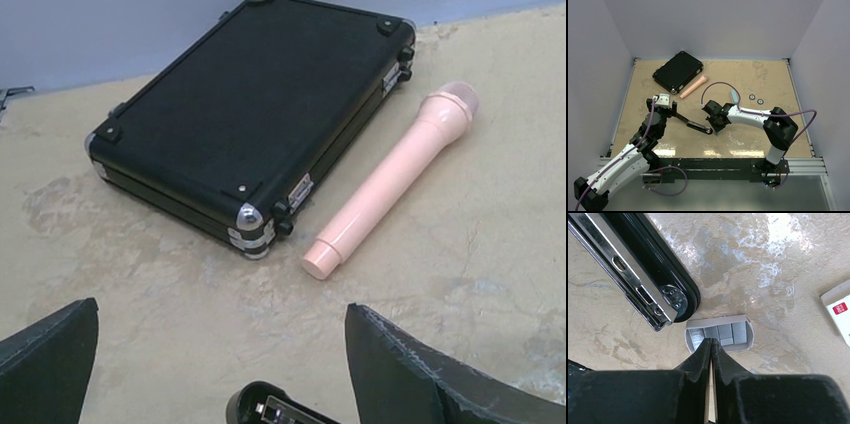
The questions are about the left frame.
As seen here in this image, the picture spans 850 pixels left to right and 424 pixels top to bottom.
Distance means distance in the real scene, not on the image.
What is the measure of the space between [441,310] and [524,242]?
0.308 feet

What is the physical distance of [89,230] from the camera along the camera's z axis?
18.14 inches

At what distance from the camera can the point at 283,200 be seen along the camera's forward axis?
0.395m

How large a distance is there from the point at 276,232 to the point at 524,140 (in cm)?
25.1

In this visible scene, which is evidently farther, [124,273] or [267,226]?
[124,273]

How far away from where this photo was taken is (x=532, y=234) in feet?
1.327

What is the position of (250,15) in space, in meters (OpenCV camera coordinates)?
(-0.037, -0.220, 0.552)

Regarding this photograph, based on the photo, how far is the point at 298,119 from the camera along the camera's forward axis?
1.421 feet

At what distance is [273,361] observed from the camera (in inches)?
14.10

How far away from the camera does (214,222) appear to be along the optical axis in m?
0.401

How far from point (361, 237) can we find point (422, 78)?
23.6cm

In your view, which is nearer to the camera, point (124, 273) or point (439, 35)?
point (124, 273)

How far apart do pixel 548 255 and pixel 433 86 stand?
0.734 ft

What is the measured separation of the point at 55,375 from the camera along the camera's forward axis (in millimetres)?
107

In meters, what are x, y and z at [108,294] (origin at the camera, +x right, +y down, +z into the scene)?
(-0.153, 0.072, 0.412)

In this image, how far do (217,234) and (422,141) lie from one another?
0.640 ft

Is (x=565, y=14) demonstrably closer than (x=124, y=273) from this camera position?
No

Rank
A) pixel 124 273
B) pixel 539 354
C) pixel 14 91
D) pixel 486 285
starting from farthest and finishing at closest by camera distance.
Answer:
pixel 14 91, pixel 124 273, pixel 486 285, pixel 539 354

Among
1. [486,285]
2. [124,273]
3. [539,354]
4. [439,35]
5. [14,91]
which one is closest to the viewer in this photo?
[539,354]

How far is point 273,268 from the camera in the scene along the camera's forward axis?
16.13 inches

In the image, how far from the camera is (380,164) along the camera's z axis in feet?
1.415

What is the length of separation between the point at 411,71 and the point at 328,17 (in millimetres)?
106

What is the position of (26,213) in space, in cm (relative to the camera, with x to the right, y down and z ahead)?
(-26.7, 0.2, 48.5)
